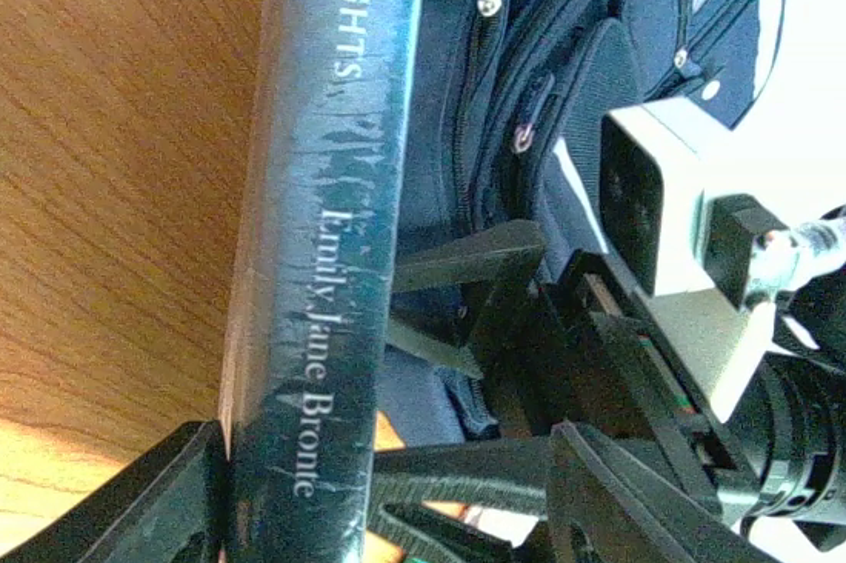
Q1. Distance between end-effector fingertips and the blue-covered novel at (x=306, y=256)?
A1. 4.2 cm

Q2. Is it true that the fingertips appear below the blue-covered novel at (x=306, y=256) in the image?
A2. yes

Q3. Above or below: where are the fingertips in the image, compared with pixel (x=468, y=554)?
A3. above

